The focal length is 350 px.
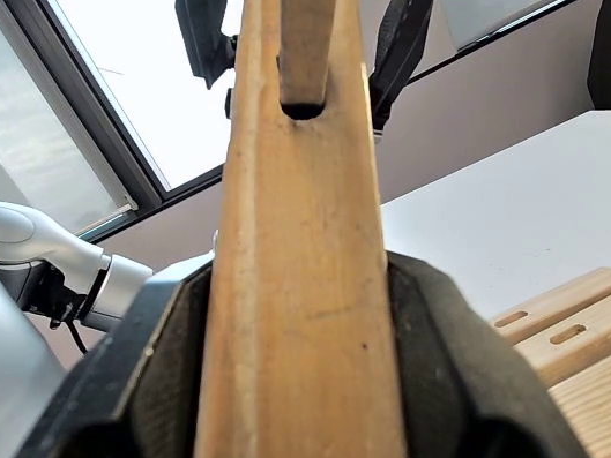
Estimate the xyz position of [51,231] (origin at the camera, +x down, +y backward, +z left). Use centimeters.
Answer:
(0.2, -31.8, 22.7)

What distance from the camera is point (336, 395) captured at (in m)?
0.067

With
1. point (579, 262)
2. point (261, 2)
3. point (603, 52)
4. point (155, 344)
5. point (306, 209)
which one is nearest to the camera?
point (155, 344)

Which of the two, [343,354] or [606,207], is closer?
[343,354]

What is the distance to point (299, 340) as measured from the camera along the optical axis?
0.070 metres

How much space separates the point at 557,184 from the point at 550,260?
21.7 centimetres

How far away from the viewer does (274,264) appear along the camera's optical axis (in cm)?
7.7

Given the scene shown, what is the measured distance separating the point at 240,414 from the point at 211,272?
0.032m

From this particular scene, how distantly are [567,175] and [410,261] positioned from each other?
0.624 metres

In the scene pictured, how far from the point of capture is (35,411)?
22.9 centimetres

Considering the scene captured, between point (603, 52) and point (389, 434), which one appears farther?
point (603, 52)

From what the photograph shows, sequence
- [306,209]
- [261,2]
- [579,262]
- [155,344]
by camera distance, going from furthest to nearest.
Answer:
1. [579,262]
2. [261,2]
3. [306,209]
4. [155,344]

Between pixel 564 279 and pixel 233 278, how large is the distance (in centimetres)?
40.4

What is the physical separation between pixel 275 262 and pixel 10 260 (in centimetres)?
31.7

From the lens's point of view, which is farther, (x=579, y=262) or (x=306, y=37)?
(x=579, y=262)

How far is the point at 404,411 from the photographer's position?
68 mm

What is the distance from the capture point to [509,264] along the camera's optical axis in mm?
425

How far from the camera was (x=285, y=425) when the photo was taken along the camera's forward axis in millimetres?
65

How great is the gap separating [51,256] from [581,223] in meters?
0.580

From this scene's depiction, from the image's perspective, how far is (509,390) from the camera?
2.03 inches

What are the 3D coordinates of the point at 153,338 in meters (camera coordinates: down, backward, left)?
(0.019, -0.062, 0.027)

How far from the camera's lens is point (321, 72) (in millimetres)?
84

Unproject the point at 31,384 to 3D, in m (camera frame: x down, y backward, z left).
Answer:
(0.107, -0.238, 0.187)
